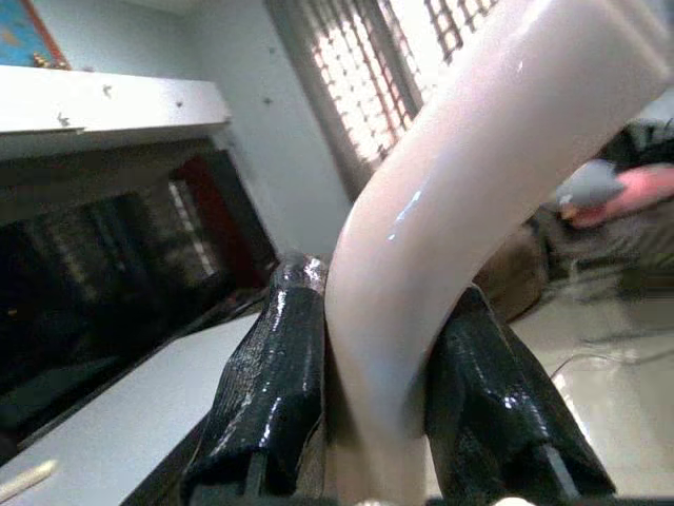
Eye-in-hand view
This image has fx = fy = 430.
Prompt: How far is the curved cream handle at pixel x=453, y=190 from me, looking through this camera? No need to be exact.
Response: The z-distance from the camera to the curved cream handle at pixel x=453, y=190 is 0.06 m.

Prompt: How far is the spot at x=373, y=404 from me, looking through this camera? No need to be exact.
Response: The z-distance from the camera to the spot at x=373, y=404 is 0.07 m.

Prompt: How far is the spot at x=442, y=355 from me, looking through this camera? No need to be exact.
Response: The z-distance from the camera to the spot at x=442, y=355 is 0.07 m.

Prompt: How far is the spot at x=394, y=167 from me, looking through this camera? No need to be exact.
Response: The z-distance from the camera to the spot at x=394, y=167 is 0.07 m.

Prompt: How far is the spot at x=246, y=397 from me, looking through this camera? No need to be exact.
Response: The z-distance from the camera to the spot at x=246, y=397 is 0.06 m.

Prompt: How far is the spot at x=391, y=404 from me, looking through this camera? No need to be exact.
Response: The z-distance from the camera to the spot at x=391, y=404 is 0.07 m.

